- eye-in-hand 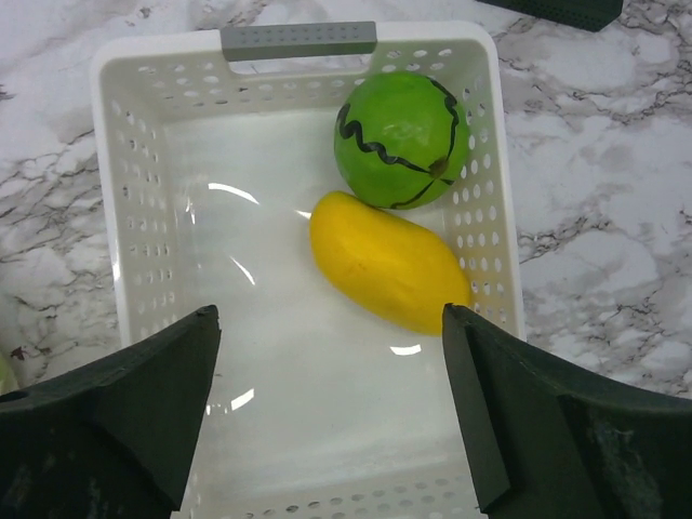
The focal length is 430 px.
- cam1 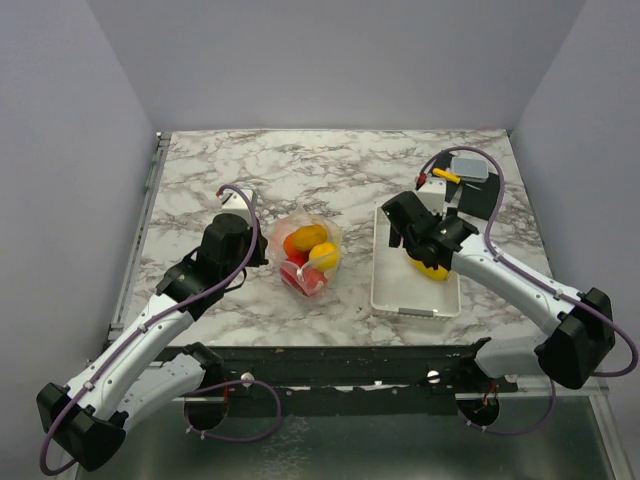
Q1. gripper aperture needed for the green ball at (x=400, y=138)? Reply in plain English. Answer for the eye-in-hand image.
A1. Edge to edge, the green ball at (x=400, y=138) spans 76 mm.

